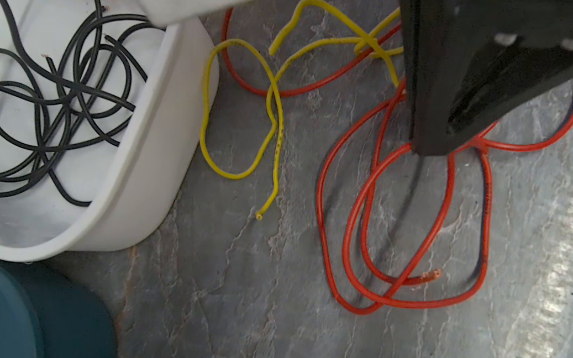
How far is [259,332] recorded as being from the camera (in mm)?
204

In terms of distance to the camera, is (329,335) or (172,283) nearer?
(329,335)

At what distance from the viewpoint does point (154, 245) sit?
0.237m

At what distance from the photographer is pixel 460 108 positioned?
13.8 cm

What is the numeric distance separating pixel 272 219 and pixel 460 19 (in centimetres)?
15.2

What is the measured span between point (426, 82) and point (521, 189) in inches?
4.23

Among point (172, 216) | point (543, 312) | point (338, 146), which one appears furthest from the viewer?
point (172, 216)

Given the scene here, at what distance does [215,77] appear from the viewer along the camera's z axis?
0.239 metres

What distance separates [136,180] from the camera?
0.191 meters

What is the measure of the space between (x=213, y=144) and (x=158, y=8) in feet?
0.520

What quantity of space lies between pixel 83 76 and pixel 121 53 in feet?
0.095

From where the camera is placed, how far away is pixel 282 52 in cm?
24.4

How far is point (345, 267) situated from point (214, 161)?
102mm

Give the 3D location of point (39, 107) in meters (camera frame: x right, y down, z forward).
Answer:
(-0.164, -0.043, 0.279)

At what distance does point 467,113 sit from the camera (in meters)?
0.136

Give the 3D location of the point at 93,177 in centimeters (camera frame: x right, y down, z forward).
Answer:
(-12.3, 0.1, 25.9)

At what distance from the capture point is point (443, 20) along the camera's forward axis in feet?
0.297

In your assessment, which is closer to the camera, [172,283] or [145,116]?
[145,116]

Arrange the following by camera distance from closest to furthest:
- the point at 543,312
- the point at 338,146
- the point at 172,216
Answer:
the point at 543,312
the point at 338,146
the point at 172,216

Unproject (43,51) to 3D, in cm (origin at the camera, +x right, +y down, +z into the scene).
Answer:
(-17.1, -8.3, 29.9)

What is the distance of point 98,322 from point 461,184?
0.211m

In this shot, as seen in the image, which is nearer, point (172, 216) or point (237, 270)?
point (237, 270)

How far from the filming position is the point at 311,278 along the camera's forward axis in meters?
0.203
